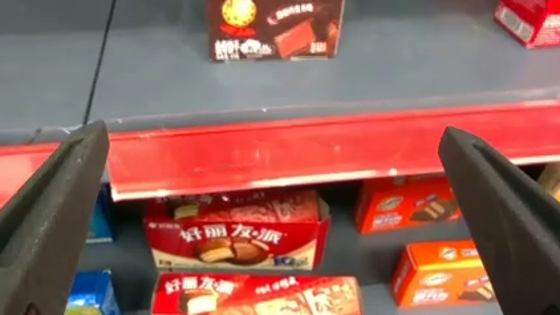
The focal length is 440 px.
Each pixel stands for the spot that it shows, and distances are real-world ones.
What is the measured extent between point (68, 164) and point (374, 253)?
633mm

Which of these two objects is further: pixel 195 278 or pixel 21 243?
pixel 195 278

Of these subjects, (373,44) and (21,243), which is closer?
(21,243)

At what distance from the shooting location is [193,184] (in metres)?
0.271

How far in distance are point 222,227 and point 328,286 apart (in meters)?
0.166

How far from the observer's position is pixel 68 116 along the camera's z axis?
256 mm

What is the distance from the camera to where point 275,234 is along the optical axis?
1.989ft

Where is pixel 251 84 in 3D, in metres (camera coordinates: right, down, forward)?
(-0.020, -0.049, 0.289)

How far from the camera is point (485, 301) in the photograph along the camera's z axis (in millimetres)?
638

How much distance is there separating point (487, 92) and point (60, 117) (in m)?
0.275

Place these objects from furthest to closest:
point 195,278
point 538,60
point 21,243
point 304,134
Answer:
point 195,278 → point 538,60 → point 304,134 → point 21,243

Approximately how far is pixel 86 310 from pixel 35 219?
472mm

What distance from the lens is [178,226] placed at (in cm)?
59.4

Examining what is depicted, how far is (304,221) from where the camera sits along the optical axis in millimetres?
594

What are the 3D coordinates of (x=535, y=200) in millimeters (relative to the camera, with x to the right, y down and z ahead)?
(54, 9, 97)

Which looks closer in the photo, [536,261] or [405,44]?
[536,261]

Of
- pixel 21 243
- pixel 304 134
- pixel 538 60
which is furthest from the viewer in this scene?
pixel 538 60

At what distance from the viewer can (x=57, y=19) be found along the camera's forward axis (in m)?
0.345

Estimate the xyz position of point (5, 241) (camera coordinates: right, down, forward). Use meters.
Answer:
(-0.052, 0.016, 0.079)

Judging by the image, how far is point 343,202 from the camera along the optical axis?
73.9 centimetres

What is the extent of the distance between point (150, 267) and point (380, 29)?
0.474 metres

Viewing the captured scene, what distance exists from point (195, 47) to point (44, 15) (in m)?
0.143

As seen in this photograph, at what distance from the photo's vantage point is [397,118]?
28.3cm
